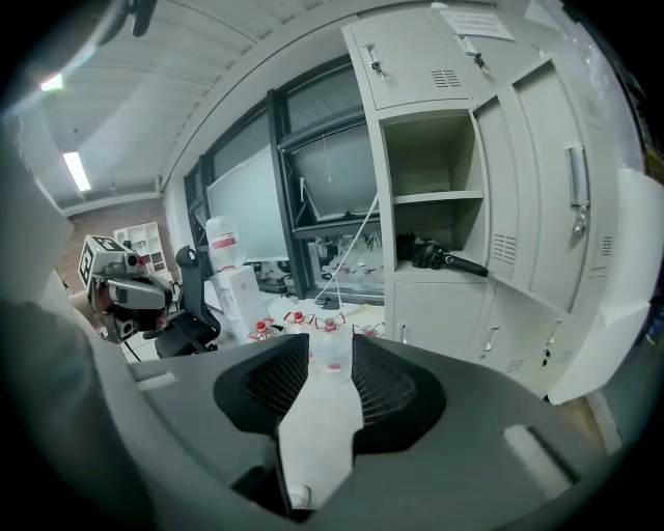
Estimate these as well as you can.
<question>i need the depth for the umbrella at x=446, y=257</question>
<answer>Depth: 0.354 metres.</answer>
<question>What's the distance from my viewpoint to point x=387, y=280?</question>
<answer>About 0.437 metres.</answer>
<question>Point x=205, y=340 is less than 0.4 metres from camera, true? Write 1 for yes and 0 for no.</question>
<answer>0</answer>
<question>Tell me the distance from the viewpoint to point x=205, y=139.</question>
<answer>Around 1.549 metres.</answer>
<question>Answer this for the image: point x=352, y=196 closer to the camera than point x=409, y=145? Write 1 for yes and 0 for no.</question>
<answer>0</answer>
